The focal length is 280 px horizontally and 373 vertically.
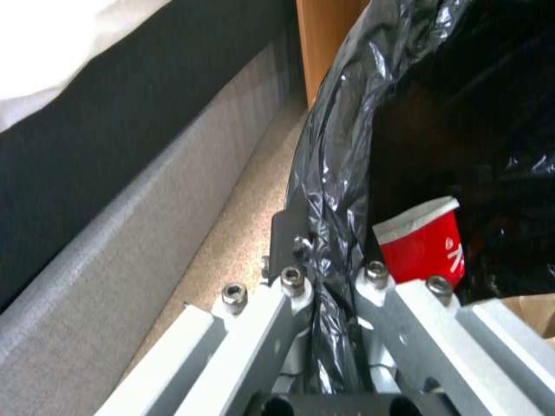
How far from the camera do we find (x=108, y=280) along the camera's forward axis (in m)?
0.400

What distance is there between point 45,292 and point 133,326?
14.9 centimetres

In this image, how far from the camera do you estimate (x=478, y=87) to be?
183mm

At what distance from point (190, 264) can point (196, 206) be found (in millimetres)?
93

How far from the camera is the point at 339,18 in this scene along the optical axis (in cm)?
65.0

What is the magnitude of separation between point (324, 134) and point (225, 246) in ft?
1.514

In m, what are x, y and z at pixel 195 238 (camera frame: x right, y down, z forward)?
(-0.160, 0.043, 0.556)

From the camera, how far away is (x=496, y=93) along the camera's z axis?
0.186 metres

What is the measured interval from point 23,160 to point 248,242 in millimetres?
343

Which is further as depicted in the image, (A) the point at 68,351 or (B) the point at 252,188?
(B) the point at 252,188

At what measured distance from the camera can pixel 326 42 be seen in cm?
64.8

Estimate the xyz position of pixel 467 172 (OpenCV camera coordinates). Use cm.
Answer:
(16.1, -2.4, 23.3)

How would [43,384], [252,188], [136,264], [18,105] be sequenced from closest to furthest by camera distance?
[18,105], [43,384], [136,264], [252,188]

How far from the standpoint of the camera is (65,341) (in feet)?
1.198

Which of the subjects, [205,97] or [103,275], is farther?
[205,97]

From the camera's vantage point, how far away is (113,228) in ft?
1.285

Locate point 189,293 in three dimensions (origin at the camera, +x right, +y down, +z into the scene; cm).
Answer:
(-16.1, 11.7, 52.5)

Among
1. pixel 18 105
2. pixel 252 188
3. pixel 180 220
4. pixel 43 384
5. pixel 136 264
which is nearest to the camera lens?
pixel 18 105

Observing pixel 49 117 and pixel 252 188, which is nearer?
pixel 49 117

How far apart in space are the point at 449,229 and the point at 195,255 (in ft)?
1.493

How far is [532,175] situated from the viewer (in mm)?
215

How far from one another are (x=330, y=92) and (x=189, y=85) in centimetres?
38.1

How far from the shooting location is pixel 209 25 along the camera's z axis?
17.35 inches
